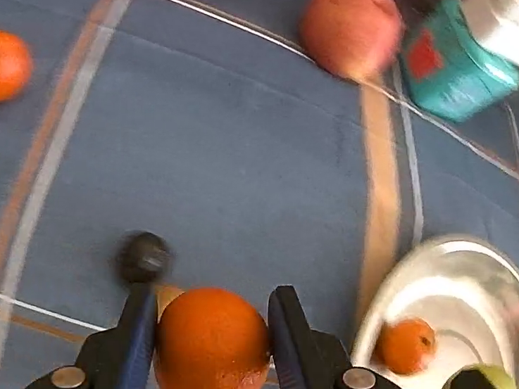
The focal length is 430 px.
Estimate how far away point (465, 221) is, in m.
0.294
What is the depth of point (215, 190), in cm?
23.5
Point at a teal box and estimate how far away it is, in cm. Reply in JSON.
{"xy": [453, 71], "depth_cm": 29.9}
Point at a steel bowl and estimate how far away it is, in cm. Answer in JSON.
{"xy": [517, 305], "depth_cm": 26.5}
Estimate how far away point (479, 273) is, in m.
0.265
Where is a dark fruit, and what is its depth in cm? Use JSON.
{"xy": [143, 256], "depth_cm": 19.1}
